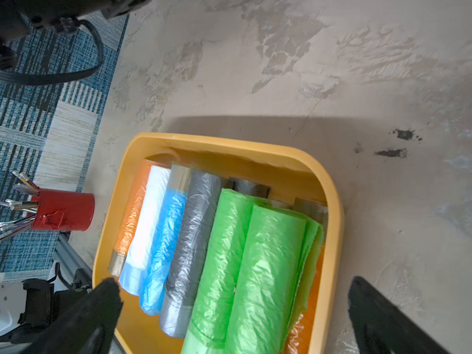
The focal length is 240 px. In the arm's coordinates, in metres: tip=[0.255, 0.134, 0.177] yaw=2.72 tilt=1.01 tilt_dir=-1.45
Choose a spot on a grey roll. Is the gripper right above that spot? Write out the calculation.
Grey roll: at (205, 188)
Going straight down, the gripper lands at: (317, 276)
Offset right in the image ≈ -0.102 m
Offset up in the image ≈ 0.071 m
Image right, in the arm's axes = (cos(yaw), sin(yaw)) = (cos(2.72), sin(2.72)) = (-0.912, 0.409)
Image up, in the arm's axes = (-sin(yaw), cos(yaw)) = (-0.409, -0.912)
Move = offset right · image right + offset up · image up = -0.102 · (-0.912, 0.409) + 0.071 · (-0.409, -0.912) = (0.064, -0.106) m
Target = tip + move = (0.255, 0.134) + (0.064, -0.106) = (0.319, 0.028) m
Length of the move = √(0.064² + (-0.106)²) = 0.124 m
Lined up (within 0.02 m)? 0.124 ≥ 0.02, so no
